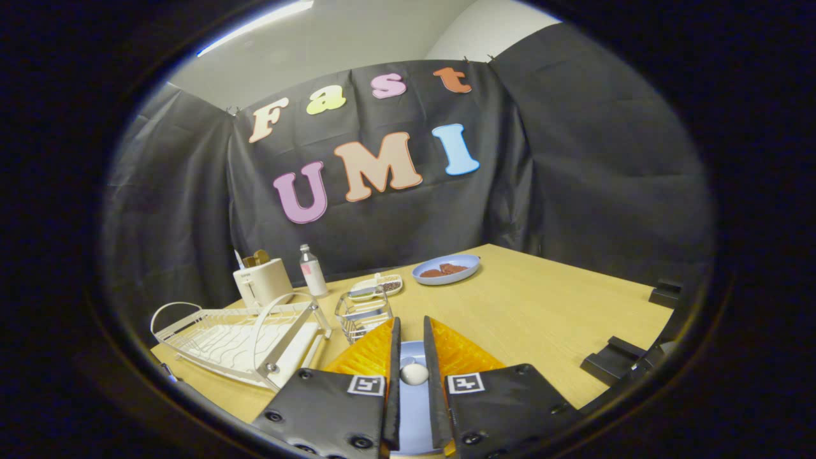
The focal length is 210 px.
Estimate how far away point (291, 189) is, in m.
0.91
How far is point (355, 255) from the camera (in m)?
0.98
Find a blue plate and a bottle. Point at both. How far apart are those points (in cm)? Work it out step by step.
Blue plate: pixel (463, 260), depth ≈ 65.1 cm
Bottle: pixel (310, 265), depth ≈ 60.0 cm
Difference across the image ≈ 48.7 cm
Depth difference = 65.1 - 60.0 = 5.1 cm
Straight-line distance = √(difference across the image² + depth difference²) = √(48.7² + 5.1²) = 49.0 cm
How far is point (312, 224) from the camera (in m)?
0.94
